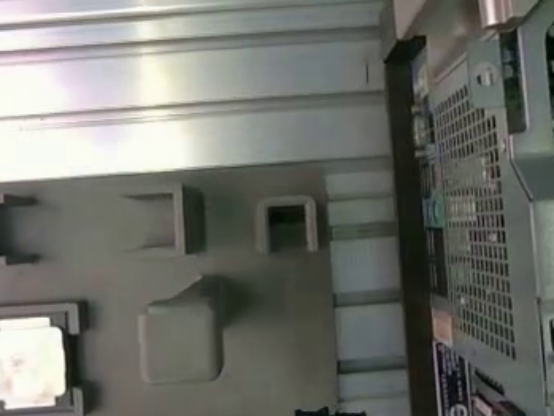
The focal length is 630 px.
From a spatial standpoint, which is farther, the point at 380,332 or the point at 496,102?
the point at 380,332

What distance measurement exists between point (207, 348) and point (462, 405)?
190 millimetres

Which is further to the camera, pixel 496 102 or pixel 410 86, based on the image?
pixel 410 86

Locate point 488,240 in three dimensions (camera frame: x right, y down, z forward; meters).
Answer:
(0.086, 0.013, 0.252)

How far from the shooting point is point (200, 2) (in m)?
0.378

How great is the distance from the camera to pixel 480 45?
0.737 ft

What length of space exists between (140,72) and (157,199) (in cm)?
7.9

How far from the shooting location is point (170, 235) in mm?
367

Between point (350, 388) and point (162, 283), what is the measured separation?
0.414ft

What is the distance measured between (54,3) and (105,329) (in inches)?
7.73

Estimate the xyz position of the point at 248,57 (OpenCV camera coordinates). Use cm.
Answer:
(-1.7, -9.0, 37.7)

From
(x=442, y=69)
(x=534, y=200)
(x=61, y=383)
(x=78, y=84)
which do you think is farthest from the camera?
(x=78, y=84)

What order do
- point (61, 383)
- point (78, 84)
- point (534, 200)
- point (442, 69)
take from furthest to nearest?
point (78, 84)
point (61, 383)
point (442, 69)
point (534, 200)

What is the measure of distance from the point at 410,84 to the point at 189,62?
0.430 feet

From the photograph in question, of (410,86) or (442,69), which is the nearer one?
(442,69)

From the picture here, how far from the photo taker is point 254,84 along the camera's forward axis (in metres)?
0.376

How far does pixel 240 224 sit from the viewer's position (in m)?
0.369

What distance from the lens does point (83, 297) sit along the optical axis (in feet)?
1.204

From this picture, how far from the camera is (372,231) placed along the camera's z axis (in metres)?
0.374

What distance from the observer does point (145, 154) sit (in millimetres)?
375

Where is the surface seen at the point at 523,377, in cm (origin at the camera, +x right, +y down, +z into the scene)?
(8.9, 6.1, 22.3)

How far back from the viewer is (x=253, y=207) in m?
0.369

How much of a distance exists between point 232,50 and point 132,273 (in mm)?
145
